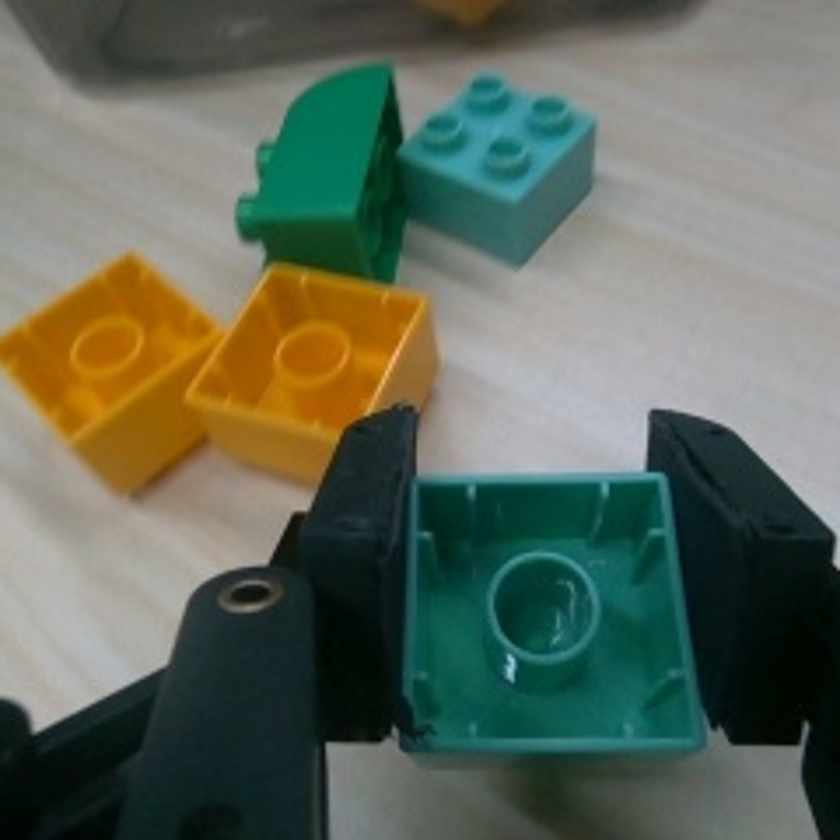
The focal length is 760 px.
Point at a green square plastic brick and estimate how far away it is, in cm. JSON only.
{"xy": [498, 155], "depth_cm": 15.7}
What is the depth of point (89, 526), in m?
0.137
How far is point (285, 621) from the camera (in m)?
0.064
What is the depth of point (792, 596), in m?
0.071
